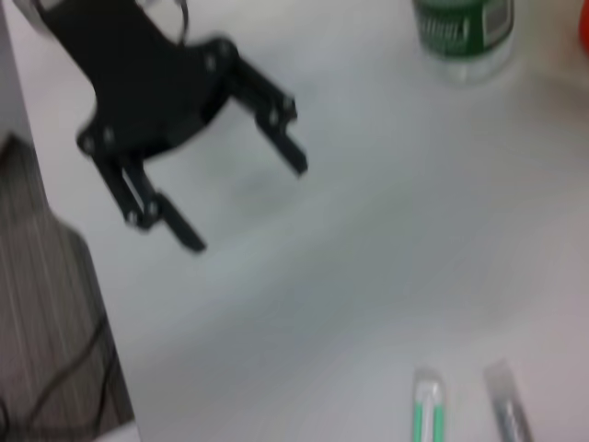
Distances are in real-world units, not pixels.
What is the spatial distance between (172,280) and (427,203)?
181 mm

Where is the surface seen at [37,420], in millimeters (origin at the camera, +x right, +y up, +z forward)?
(-612, -461, 1308)

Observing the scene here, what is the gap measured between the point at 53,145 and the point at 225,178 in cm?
16.9

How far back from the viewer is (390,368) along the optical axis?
321 mm

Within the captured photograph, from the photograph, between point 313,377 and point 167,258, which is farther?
point 167,258

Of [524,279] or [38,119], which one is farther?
[38,119]

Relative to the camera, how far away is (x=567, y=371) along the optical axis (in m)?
0.292

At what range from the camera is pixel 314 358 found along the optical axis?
1.106 feet

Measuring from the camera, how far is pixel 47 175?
0.461 m

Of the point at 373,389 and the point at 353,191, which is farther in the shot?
the point at 353,191

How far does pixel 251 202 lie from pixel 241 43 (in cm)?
13.9

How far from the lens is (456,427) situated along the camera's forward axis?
0.300 meters

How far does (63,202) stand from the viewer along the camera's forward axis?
0.445m

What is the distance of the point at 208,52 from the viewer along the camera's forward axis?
26.7 centimetres

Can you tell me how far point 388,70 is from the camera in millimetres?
392

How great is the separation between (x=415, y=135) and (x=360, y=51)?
0.274 ft

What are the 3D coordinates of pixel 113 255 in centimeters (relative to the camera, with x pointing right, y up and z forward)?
(-13.8, -2.5, 41.3)
